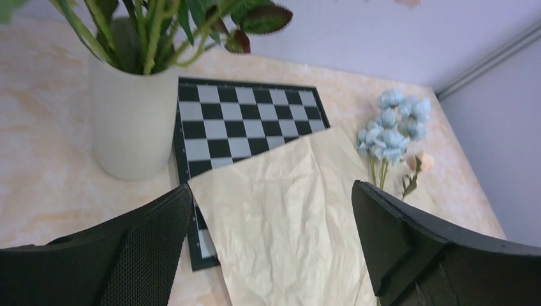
If only the right half of the picture were kept, would the white vase be cropped out?
yes
Suppose the white vase and a cup placed at the exact middle of the image trade positions. Which way does the white vase travel, right or left?
right
